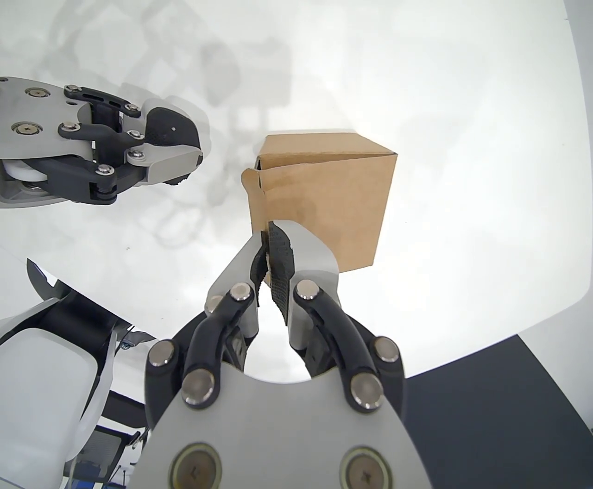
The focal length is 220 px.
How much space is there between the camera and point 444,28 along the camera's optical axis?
151 millimetres

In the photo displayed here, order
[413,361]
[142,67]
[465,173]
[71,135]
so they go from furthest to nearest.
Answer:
[413,361], [465,173], [142,67], [71,135]

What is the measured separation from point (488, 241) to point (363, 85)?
232 mm

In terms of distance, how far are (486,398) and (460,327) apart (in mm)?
562

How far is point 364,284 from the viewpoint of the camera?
289 millimetres

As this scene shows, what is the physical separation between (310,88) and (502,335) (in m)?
0.481

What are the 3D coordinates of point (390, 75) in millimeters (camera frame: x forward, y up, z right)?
(170, 128, 81)

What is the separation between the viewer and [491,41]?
15.3 centimetres

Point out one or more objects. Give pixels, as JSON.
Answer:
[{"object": "carton", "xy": [333, 199]}]

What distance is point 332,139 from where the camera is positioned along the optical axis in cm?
16.3

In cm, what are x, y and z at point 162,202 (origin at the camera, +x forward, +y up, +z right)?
(22.8, 3.5, -13.2)

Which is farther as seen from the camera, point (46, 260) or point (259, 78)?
point (46, 260)

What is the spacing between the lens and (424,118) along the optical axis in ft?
0.609

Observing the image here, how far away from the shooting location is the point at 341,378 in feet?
0.198

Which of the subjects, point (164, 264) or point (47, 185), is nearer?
point (47, 185)

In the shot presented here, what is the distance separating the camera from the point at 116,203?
0.227 m

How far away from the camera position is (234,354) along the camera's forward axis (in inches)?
3.02

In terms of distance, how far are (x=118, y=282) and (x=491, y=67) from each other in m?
0.458
